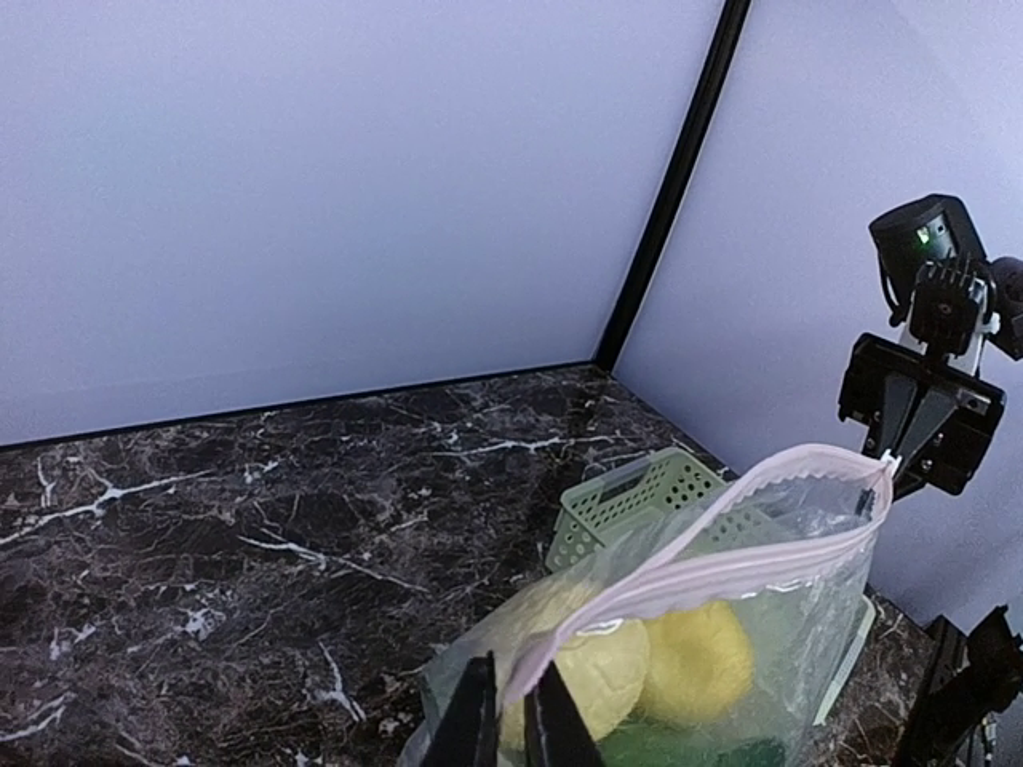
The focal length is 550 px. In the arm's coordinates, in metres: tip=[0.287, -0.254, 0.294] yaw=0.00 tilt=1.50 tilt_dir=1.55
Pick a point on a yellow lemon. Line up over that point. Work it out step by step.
Yellow lemon: at (700, 651)
Spot straight below the gripper: below the picture
Offset right in the picture ≈ 0.123 m
Offset up in the picture ≈ 0.084 m
Picture right, in the arm's axes = (cos(yaw), sin(yaw)) = (cos(0.00), sin(0.00)) = (1.000, 0.000)
Picture up, in the arm's axes = (-sin(yaw), cos(yaw)) = (0.000, 1.000)
Move = offset right · picture right + offset up · picture up = 0.123 · (1.000, 0.000) + 0.084 · (0.000, 1.000) = (0.123, 0.084) m
Target = tip + move = (0.287, -0.254) + (0.123, 0.084) = (0.410, -0.170) m
Length of the move = √(0.123² + 0.084²) = 0.149 m
Lined up before moving (within 0.02 m)? 0.149 ≥ 0.02, so no
